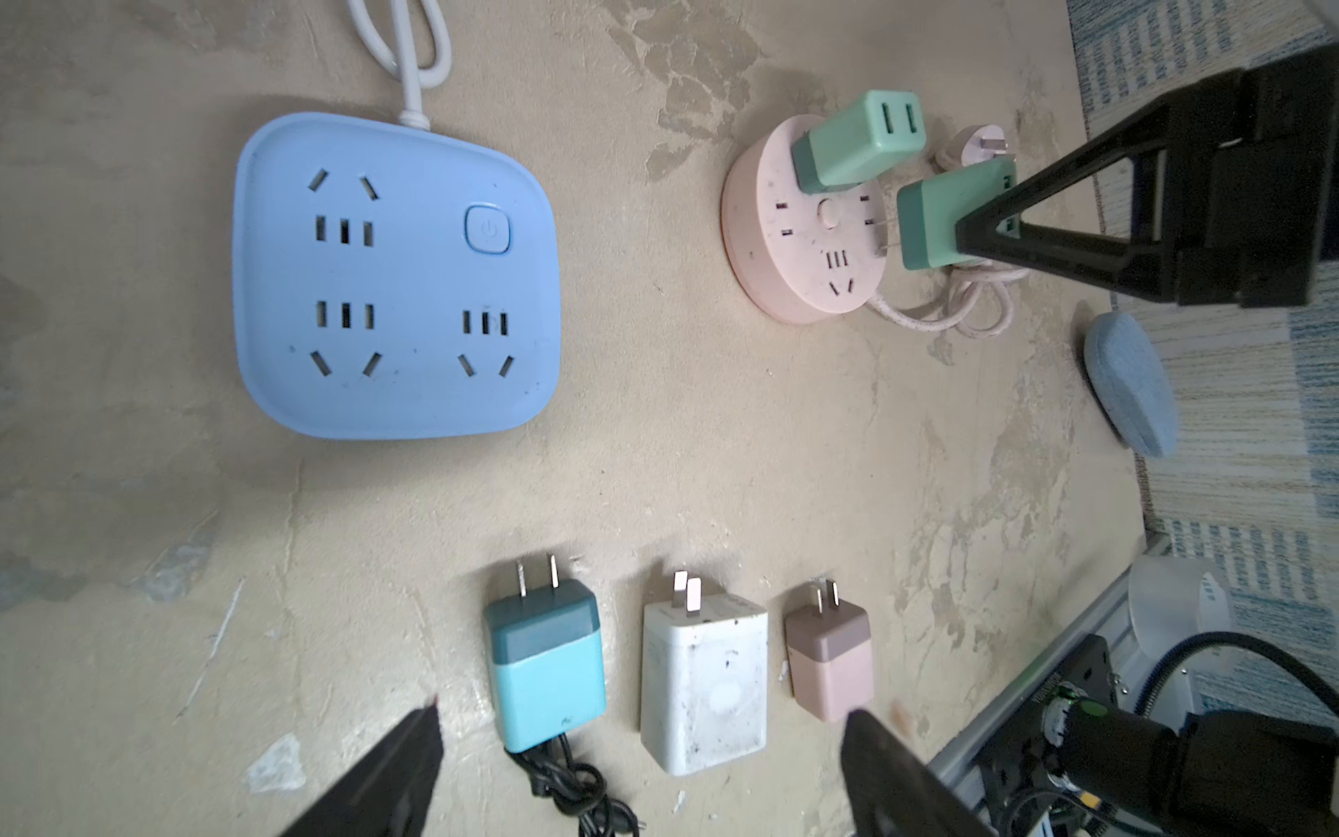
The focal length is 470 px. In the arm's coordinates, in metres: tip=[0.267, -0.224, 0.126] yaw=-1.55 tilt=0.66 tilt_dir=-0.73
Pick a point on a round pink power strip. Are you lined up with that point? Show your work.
Round pink power strip: at (806, 251)
Spot straight below the gripper: (523, 537)
Error right in the image ≈ 0.145 m
Error up in the image ≈ 0.127 m
Image right, in the arm's axes = (cos(yaw), sin(yaw)) = (cos(-1.55), sin(-1.55)) = (0.021, -1.000)
Image up, in the arm's axes = (-sin(yaw), cos(yaw)) = (1.000, 0.021)
Move = error right * image right + error up * image up = 0.145 * (0.021, -1.000) + 0.127 * (1.000, 0.021) = (0.130, -0.142) m
Target = tip + move = (0.267, -0.224) + (0.130, -0.142) = (0.397, -0.366) m
Distance to move = sqrt(0.130^2 + (-0.142)^2) = 0.193 m
Lined up (within 0.02 m)? 0.193 >= 0.02, so no
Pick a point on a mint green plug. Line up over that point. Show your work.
Mint green plug: at (872, 134)
Spot straight below the gripper: (523, 537)
Error right in the image ≈ 0.155 m
Error up in the image ≈ 0.171 m
Image right, in the arm's axes = (cos(yaw), sin(yaw)) = (cos(-1.55), sin(-1.55)) = (0.021, -1.000)
Image up, in the arm's axes = (-sin(yaw), cos(yaw)) = (1.000, 0.021)
Move = error right * image right + error up * image up = 0.155 * (0.021, -1.000) + 0.171 * (1.000, 0.021) = (0.174, -0.151) m
Target = tip + move = (0.267, -0.224) + (0.174, -0.151) = (0.441, -0.375) m
Distance to move = sqrt(0.174^2 + (-0.151)^2) = 0.230 m
Lined up before the move (within 0.02 m)? 0.230 >= 0.02, so no
